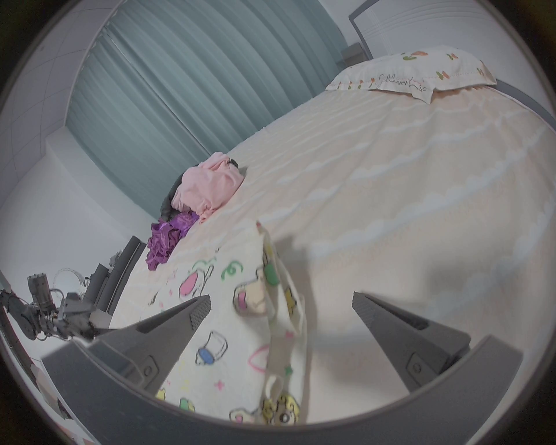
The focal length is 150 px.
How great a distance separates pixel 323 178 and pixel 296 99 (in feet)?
4.347

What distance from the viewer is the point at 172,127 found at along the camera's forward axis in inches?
45.97

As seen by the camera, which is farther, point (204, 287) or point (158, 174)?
point (158, 174)

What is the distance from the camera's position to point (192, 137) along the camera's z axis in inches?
49.81

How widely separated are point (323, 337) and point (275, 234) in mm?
122

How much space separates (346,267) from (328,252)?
0.073ft

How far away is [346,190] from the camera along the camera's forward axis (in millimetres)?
160

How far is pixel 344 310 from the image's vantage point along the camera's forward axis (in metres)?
0.090

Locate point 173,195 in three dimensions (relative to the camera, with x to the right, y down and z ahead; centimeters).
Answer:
(-32.1, -8.3, 40.0)

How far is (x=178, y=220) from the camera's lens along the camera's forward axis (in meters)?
0.402

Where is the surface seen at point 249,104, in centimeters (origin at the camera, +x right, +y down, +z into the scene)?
(-25.1, -103.4, 108.9)

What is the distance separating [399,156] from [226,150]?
156.9 centimetres

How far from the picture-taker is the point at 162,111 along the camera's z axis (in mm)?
1030

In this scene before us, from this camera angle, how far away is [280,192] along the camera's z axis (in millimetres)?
235

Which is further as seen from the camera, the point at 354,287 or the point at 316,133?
the point at 316,133

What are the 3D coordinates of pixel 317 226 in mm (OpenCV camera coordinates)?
(41, 4, 153)

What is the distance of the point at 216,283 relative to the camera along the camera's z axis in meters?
0.114

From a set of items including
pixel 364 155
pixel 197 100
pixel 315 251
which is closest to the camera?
pixel 315 251

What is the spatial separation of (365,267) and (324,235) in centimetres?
5.0

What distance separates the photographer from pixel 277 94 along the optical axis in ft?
3.401

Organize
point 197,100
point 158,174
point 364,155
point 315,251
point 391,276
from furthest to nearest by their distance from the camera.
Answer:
point 158,174 > point 197,100 > point 364,155 > point 315,251 > point 391,276

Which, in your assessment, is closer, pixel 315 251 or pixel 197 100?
pixel 315 251

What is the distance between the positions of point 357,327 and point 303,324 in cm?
3.8
